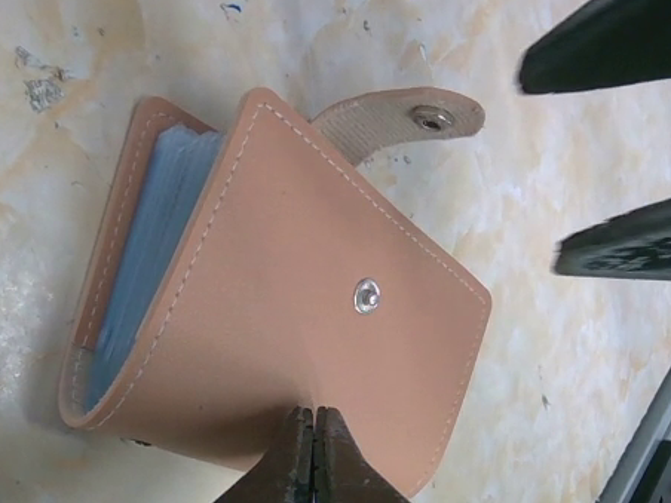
Please determine whether the card holder at (273, 298) exceeds 7.2 cm in straight-line distance from the gripper's fingertips. Return a boolean.
False
gripper left or right of the metal snap stud at (365, 288)?
Left
